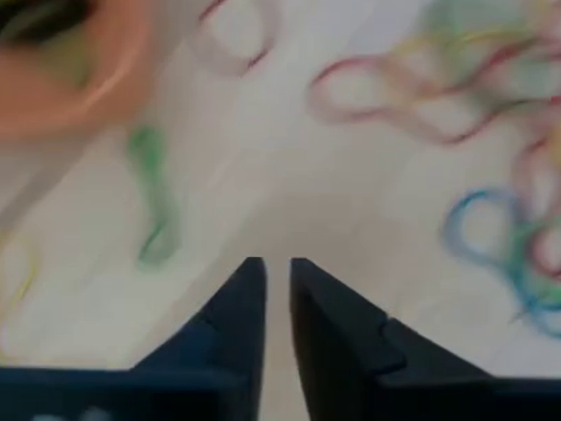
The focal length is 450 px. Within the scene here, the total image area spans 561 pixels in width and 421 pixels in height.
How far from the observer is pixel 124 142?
24.2cm

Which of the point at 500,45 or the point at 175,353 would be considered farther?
the point at 500,45

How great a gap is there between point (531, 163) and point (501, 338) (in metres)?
0.096

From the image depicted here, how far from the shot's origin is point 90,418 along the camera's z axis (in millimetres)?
34

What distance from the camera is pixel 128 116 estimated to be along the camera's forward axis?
0.243 metres

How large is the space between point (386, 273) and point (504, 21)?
154mm

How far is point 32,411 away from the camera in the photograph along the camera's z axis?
3.4 cm

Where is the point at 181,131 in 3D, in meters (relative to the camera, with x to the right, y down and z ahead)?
(-0.056, -0.044, 0.246)

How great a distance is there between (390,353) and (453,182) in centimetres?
21.1

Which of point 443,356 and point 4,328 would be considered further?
point 4,328

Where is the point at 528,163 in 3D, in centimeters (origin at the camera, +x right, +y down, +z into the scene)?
(13.3, -2.6, 26.1)

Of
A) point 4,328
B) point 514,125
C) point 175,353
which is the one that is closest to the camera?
point 175,353

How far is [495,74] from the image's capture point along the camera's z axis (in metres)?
0.261

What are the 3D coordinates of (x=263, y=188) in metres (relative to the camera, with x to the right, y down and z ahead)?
(-0.010, -0.012, 0.249)

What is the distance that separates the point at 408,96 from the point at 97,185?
17.9 cm

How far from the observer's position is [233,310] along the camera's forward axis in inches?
3.00

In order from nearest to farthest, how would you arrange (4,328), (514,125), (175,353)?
(175,353)
(4,328)
(514,125)

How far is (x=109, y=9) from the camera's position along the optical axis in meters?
0.241

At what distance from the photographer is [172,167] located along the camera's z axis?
245 mm

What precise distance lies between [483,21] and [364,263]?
0.149 metres

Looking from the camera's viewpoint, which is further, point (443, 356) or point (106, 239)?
point (106, 239)

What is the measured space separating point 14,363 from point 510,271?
27.6cm

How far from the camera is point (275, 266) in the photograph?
24.8 cm
